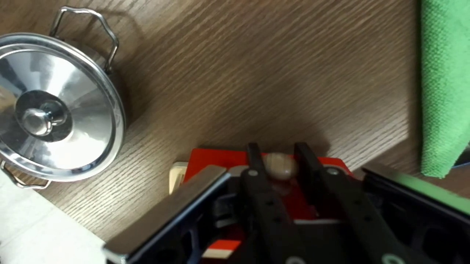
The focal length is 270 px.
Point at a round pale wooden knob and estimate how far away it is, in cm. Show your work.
Location: (281, 167)
Edge pixels: (279, 152), (279, 180)
Size in the image = 180 - 152 = 28 px
True size ~ 1.8 cm
Depth = focal length * true size / size in the image = 270 * 1.8 / 28 = 17.4 cm
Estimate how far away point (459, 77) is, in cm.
17.5
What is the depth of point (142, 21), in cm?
17.8
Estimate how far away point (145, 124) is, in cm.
21.1
